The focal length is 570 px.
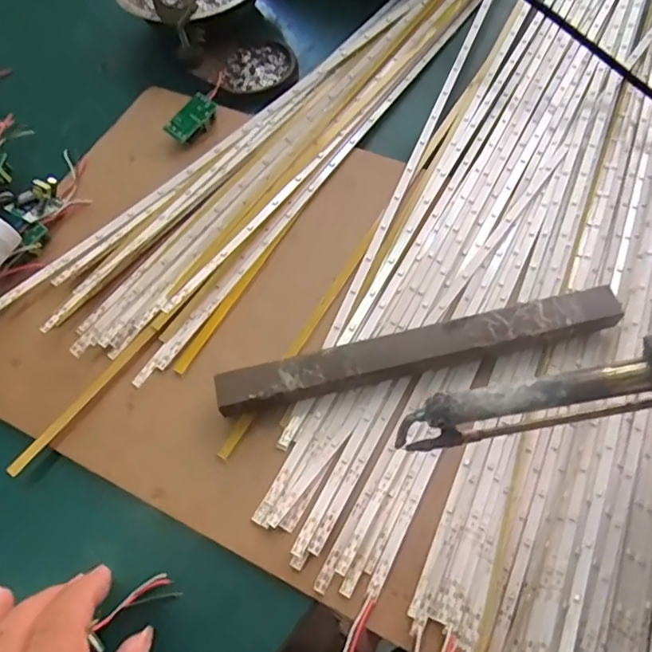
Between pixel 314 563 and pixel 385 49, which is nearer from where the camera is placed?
pixel 314 563

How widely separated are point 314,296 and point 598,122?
0.222 meters

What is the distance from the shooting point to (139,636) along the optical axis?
0.824ft

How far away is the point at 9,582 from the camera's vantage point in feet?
0.933

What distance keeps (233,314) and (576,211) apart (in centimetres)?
22.0

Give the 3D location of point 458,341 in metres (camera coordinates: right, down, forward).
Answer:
(0.070, 0.008, 0.298)

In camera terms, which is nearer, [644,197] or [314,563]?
[314,563]

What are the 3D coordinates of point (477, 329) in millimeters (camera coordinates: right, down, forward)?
(80, 2, 302)

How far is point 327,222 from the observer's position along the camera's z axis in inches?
14.51

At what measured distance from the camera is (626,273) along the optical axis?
333mm

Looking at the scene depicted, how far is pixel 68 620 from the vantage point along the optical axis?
21.6cm

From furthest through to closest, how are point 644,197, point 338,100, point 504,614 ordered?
point 338,100, point 644,197, point 504,614

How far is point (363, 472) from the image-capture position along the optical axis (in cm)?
28.9

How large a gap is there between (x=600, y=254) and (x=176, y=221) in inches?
10.46

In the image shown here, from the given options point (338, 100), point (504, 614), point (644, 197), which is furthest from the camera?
point (338, 100)

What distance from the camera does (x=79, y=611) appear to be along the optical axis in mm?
222

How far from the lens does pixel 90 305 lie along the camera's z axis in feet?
1.145

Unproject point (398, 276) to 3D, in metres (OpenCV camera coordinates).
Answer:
(0.043, -0.030, 0.342)

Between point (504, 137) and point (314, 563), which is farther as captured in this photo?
point (504, 137)

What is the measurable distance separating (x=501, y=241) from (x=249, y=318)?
6.31 inches

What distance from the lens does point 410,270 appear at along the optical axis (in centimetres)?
34.4

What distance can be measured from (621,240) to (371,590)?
247mm
